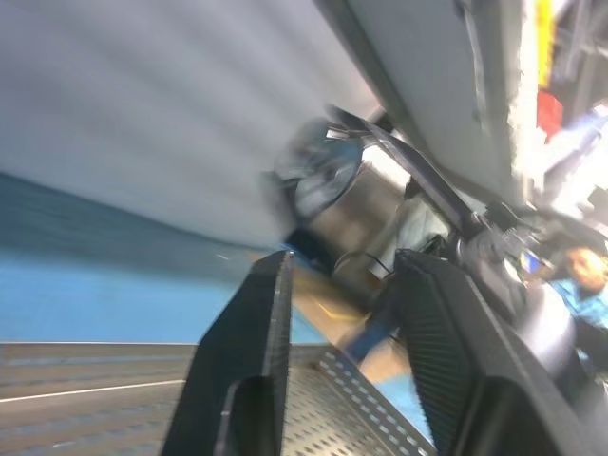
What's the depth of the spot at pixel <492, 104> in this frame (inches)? approximately 18.6 inches
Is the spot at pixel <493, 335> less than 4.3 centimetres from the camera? no
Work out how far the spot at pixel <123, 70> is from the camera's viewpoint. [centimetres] approximately 40.8 centimetres
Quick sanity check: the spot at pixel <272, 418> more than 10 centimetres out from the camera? no
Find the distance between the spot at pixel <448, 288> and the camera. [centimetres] approximately 7.4 centimetres
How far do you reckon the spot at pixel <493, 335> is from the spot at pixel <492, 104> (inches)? approximately 19.4 inches
